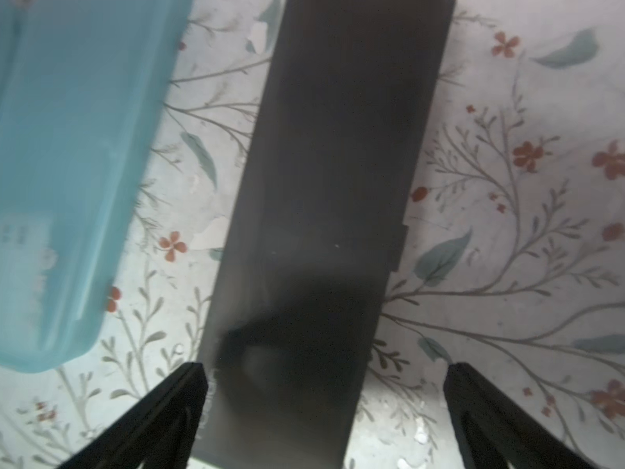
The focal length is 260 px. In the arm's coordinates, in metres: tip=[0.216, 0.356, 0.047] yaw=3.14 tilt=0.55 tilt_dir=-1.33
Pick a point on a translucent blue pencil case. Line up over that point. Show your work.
Translucent blue pencil case: at (63, 67)
Going straight down, the gripper lands at: (329, 369)
Error right in the image ≈ -0.145 m
Error up in the image ≈ 0.135 m
Image right, in the arm's axes = (cos(yaw), sin(yaw)) = (cos(3.14), sin(3.14)) = (-1.000, 0.002)
Image up, in the arm's axes = (-sin(yaw), cos(yaw)) = (-0.002, -1.000)
Move = error right × image right + error up × image up = -0.145 × (-1.000, 0.002) + 0.135 × (-0.002, -1.000) = (0.145, -0.135) m
Goal = tip + move = (0.216, 0.356) + (0.145, -0.135) = (0.361, 0.221) m
Distance to move = √(0.145² + (-0.135)²) = 0.198 m
Already lined up (within 0.02 m)? 0.198 ≥ 0.02, so no
